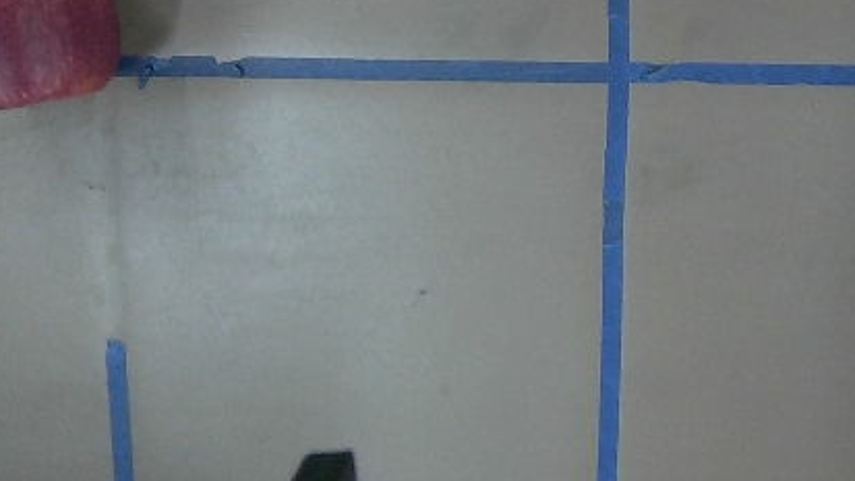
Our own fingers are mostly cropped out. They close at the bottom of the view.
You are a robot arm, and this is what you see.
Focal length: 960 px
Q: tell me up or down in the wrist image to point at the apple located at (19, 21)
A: up
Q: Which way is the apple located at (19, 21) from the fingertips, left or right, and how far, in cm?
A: left: 24 centimeters
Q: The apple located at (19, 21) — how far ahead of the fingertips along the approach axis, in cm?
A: 24 centimeters
